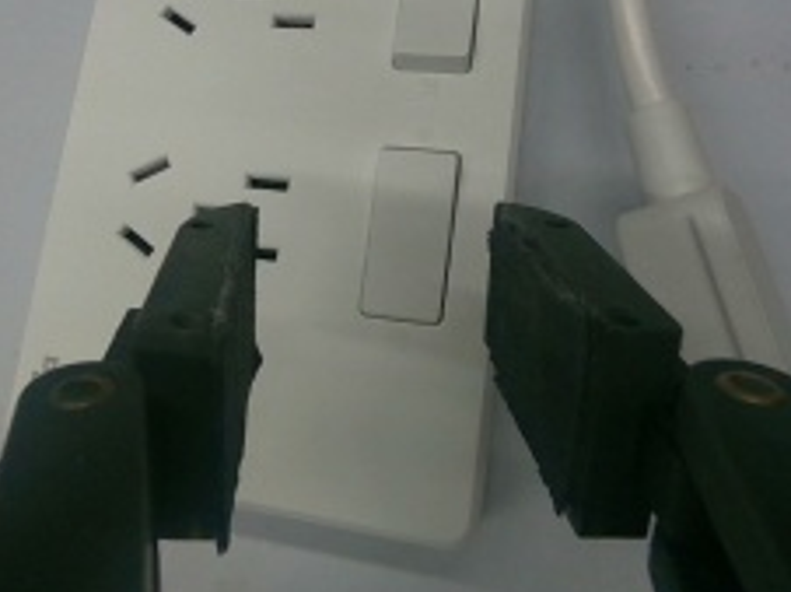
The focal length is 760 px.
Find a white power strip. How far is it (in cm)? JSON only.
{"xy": [299, 89], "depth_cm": 14.0}
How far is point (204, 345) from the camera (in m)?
0.07
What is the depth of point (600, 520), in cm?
7.6
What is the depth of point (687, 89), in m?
0.15
